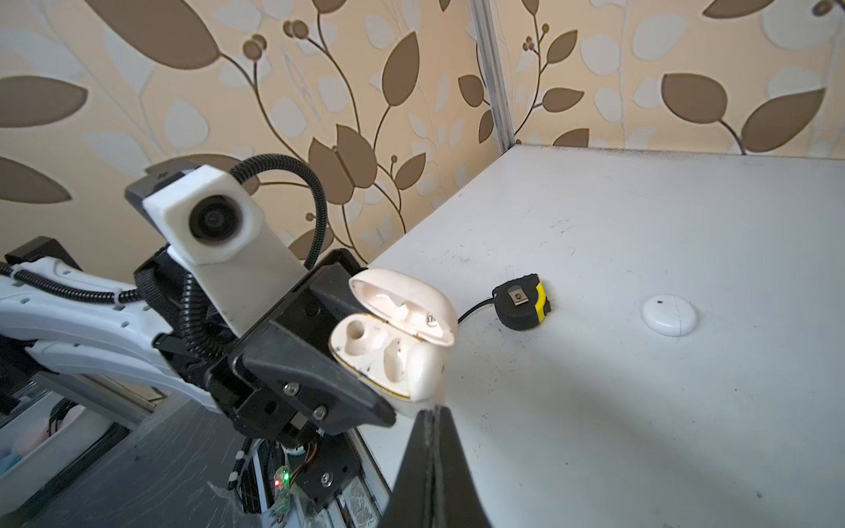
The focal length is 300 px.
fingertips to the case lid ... 1.8 in
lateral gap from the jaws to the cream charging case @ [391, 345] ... left 0.6 in
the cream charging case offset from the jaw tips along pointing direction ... 1.3 in
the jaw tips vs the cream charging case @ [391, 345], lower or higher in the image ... lower
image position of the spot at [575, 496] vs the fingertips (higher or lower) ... lower
